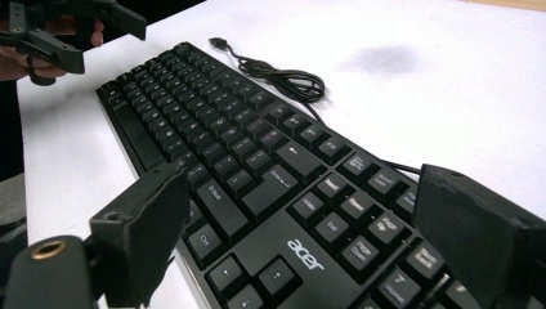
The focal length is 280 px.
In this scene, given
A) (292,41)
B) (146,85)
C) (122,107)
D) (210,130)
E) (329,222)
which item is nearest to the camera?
(329,222)

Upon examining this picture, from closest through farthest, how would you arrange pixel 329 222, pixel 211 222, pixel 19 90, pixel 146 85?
pixel 329 222 → pixel 211 222 → pixel 146 85 → pixel 19 90

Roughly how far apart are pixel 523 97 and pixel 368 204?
160mm

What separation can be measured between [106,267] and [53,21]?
0.347m

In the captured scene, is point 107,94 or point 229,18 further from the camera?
point 229,18

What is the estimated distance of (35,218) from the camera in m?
0.225

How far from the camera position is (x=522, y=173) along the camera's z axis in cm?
16.7

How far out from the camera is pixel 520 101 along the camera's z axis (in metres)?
0.203

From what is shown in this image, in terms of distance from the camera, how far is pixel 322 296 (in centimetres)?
12.9

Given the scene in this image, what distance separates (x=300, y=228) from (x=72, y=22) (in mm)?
333

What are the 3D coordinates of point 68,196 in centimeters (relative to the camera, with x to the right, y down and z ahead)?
(-17.2, 3.5, 23.5)

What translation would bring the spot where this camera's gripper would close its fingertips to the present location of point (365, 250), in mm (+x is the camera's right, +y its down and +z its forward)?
(36, 38, 23)

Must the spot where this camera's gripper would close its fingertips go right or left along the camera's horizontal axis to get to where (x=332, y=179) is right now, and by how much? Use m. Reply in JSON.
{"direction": "right", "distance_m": 0.027}

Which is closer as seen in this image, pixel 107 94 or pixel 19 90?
pixel 107 94

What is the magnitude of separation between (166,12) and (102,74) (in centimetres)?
27.0

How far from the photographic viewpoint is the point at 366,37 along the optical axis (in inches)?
12.34

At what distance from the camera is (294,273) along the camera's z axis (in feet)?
0.454

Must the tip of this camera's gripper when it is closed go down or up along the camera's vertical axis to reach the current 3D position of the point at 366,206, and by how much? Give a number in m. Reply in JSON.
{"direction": "down", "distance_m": 0.019}

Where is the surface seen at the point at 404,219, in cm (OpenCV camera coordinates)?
(6.8, 3.3, 14.3)

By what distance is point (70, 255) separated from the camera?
5.6 cm

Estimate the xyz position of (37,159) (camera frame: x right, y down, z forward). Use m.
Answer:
(-0.238, 0.004, 0.282)

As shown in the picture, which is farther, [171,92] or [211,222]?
[171,92]

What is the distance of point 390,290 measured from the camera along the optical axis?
0.121 m

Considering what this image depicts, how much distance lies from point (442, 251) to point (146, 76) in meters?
0.327

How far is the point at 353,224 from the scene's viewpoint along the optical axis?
0.147 m

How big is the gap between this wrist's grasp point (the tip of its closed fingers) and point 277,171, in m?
0.067

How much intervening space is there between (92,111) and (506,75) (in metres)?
0.414
